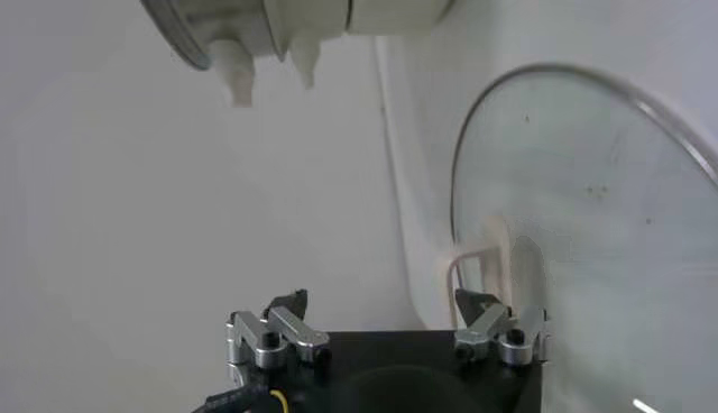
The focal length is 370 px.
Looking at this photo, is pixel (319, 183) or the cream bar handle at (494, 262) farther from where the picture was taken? pixel (319, 183)
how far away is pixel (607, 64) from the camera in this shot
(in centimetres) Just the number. 16.4
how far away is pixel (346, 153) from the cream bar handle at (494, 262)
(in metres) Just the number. 0.380
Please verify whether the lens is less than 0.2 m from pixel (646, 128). Yes.
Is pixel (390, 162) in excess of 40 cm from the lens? Yes.
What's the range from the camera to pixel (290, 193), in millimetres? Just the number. 635
